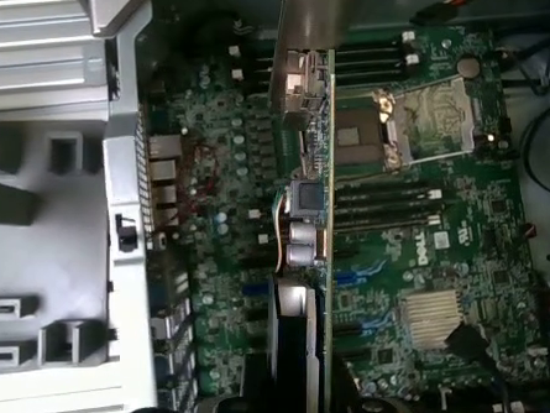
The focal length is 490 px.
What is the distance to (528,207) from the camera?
0.43 meters

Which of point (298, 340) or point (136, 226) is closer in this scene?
point (298, 340)

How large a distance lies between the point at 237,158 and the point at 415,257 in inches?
6.60

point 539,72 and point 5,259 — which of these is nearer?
point 5,259

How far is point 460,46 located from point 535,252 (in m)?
0.19

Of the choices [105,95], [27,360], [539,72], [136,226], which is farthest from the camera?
[539,72]

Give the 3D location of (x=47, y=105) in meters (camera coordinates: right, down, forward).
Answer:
(-0.201, -0.089, 0.417)

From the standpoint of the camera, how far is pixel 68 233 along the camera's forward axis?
1.328ft

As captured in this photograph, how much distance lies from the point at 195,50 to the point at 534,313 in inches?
14.07

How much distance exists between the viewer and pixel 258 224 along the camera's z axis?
0.39 m

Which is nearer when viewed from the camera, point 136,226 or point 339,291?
point 136,226

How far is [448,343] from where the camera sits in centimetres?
35.9

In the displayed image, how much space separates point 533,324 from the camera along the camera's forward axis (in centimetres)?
40.9

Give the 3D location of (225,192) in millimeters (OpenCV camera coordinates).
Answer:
(-41, -12, 401)

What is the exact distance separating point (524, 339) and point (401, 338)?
10.3 cm

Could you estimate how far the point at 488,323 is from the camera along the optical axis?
1.338 ft

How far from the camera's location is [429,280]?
16.01 inches

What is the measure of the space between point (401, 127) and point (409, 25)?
9.3 cm

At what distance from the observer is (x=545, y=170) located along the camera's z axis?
43.7 centimetres

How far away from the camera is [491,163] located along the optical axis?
0.42 metres

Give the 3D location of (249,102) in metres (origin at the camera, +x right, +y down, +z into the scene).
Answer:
(-0.022, -0.088, 0.407)

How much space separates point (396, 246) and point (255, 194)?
0.12 meters

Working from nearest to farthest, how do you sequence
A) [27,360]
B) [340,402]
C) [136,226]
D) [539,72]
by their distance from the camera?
[340,402]
[136,226]
[27,360]
[539,72]
